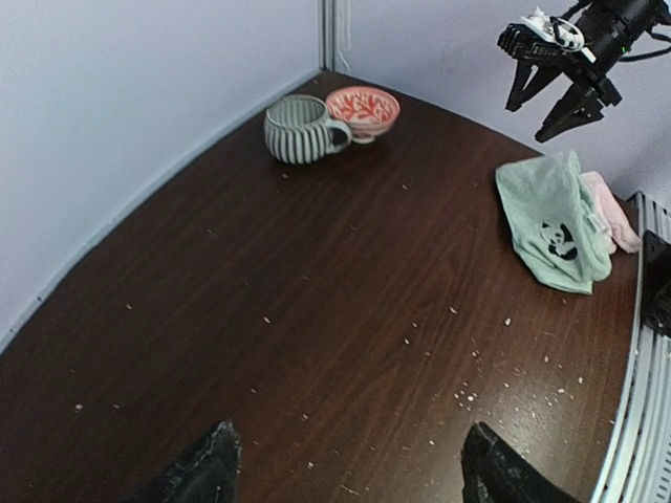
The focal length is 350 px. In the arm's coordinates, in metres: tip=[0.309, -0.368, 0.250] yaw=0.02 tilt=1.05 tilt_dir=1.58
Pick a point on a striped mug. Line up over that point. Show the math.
Striped mug: pixel (308, 128)
Spot straight below the gripper: (343, 471)
Error right in the picture ~ -0.051 m
Error up in the picture ~ 0.394 m
Picture right, in the arm's axes = (cos(yaw), sin(yaw)) = (cos(0.02), sin(0.02)) = (1.000, 0.020)
Picture up, in the arm's axes = (-sin(yaw), cos(yaw)) = (-0.020, 1.000)
Move = error right * picture right + error up * picture up = -0.051 * (1.000, 0.020) + 0.394 * (-0.020, 1.000) = (-0.059, 0.393) m
Target = tip + move = (0.309, -0.368) + (-0.059, 0.393) = (0.250, 0.025) m
Length of the move = sqrt((-0.059)**2 + 0.393**2) = 0.397 m
Lined up to begin with (within 0.02 m)? 0.397 >= 0.02, so no
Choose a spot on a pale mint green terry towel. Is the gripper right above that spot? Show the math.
Pale mint green terry towel: pixel (546, 198)
Spot straight below the gripper: (343, 471)
Error right in the picture ~ 0.266 m
Error up in the picture ~ 0.300 m
Picture right, in the arm's axes = (cos(yaw), sin(yaw)) = (cos(0.02), sin(0.02)) = (1.000, 0.020)
Picture up, in the arm's axes = (-sin(yaw), cos(yaw)) = (-0.020, 1.000)
Move = error right * picture right + error up * picture up = 0.266 * (1.000, 0.020) + 0.300 * (-0.020, 1.000) = (0.260, 0.305) m
Target = tip + move = (0.309, -0.368) + (0.260, 0.305) = (0.569, -0.063) m
Length of the move = sqrt(0.260**2 + 0.305**2) = 0.401 m
Lined up (within 0.02 m)? 0.401 >= 0.02, so no
